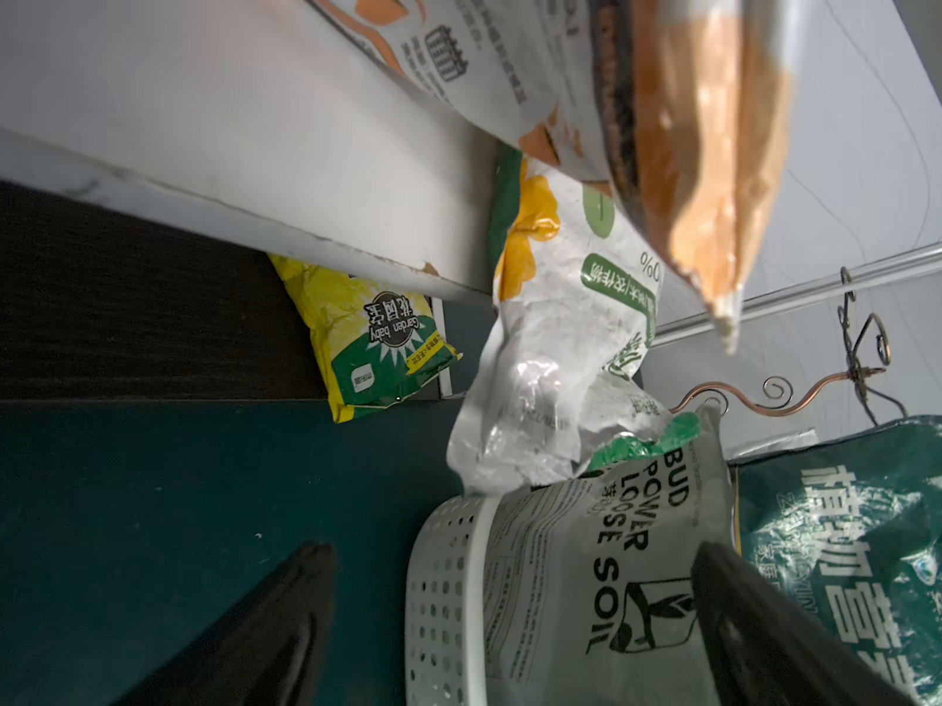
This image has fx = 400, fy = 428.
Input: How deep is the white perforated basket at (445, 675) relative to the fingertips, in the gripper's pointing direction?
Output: 5.0 centimeters
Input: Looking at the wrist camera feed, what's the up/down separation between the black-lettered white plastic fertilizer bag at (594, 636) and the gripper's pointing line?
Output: 11.6 centimeters down
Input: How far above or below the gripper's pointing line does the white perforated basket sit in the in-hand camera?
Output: 15.4 centimeters down
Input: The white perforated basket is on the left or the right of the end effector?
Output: left
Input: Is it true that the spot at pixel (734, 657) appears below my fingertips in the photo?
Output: yes
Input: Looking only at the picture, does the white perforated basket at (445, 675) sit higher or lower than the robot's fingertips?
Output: lower
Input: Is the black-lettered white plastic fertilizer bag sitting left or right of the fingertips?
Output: right
